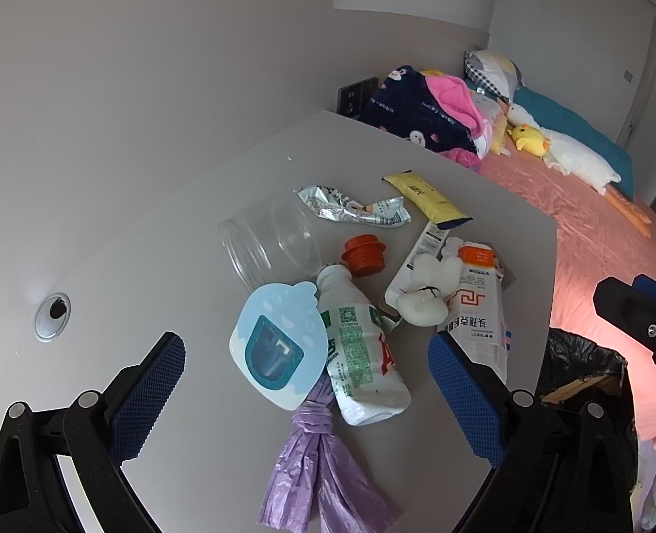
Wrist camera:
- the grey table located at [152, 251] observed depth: 30 cm
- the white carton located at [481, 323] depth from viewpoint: 22 cm
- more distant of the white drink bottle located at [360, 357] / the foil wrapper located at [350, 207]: the foil wrapper
